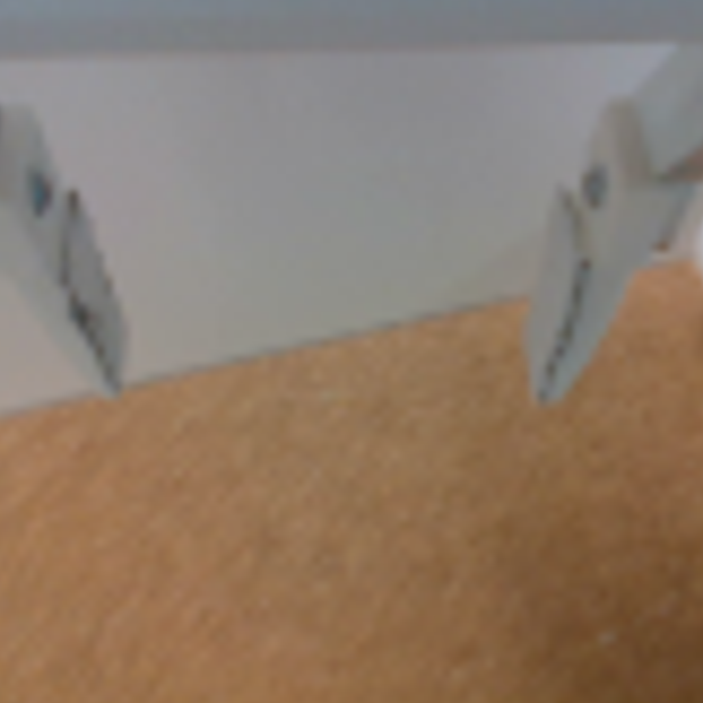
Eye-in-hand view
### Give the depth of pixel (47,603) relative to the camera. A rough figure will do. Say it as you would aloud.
nineteen inches

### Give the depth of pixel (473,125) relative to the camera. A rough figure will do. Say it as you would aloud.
eighteen inches

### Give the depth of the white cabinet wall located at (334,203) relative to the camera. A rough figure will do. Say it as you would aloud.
eighteen inches

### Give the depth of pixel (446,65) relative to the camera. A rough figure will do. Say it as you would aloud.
sixteen inches

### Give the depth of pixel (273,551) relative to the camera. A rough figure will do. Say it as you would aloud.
nineteen inches

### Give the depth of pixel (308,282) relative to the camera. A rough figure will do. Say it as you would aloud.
twenty inches

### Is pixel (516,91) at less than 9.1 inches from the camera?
nope

